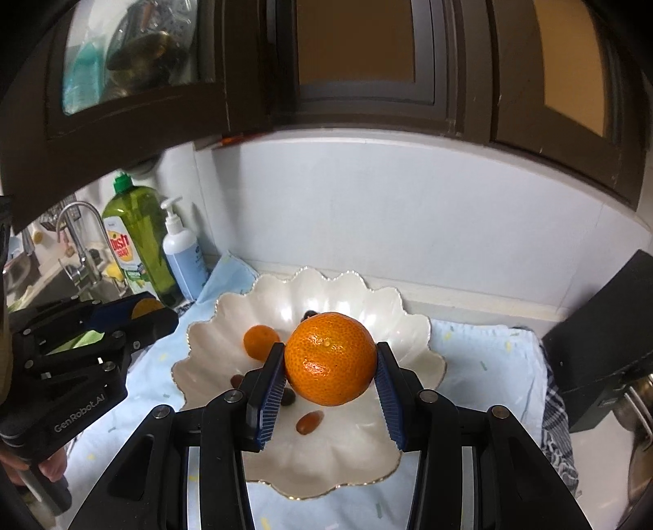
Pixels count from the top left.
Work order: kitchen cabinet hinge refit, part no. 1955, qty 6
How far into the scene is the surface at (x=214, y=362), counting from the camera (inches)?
10.7
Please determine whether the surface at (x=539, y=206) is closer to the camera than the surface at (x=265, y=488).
Nope
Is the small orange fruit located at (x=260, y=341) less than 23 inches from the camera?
Yep
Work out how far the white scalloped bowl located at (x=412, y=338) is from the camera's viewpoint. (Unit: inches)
10.6
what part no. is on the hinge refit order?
Part no. 1955
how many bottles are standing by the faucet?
There are two bottles by the faucet.
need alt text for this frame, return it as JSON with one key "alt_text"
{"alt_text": "Black robot gripper holding an orange above a white scalloped bowl on a kitchen counter"}
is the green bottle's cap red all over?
No, the green bottle's cap is green.
